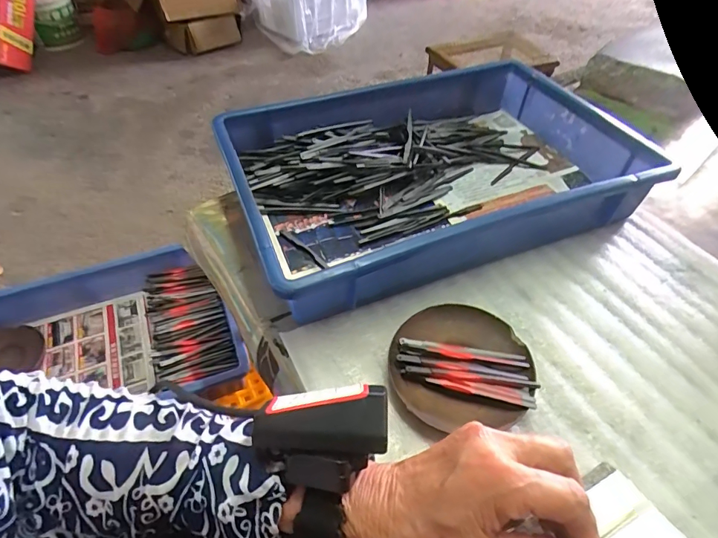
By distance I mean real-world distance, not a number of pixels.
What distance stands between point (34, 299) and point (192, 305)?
259 mm

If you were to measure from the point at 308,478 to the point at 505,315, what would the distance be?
0.25 m

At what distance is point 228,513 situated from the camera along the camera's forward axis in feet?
0.73

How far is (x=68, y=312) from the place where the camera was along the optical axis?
2.405ft

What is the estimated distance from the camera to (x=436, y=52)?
128.1 centimetres

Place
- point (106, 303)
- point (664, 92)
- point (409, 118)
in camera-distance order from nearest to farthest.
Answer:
point (409, 118), point (664, 92), point (106, 303)

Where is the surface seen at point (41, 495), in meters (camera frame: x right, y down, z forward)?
(-0.169, 0.120, 0.229)

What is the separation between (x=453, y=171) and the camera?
532mm

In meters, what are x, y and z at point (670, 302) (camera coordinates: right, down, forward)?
(0.298, 0.032, 0.411)

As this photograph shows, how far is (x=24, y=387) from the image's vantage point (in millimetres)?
244

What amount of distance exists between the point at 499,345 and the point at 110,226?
3.996 ft

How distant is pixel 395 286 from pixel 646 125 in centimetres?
54.0

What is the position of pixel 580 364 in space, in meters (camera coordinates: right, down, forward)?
(0.189, 0.081, 0.366)

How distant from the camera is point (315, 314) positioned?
38.1 centimetres

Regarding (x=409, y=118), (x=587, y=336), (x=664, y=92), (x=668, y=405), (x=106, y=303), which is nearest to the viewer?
(x=668, y=405)

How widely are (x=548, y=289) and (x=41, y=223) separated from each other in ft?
4.69

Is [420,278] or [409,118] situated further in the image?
[409,118]

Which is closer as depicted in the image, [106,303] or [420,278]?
[420,278]

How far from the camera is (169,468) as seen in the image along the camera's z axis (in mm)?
236

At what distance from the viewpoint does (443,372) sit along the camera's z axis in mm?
342

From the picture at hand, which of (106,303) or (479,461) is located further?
(106,303)

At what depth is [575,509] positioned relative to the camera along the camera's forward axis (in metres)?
0.20

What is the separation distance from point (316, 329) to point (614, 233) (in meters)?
0.34
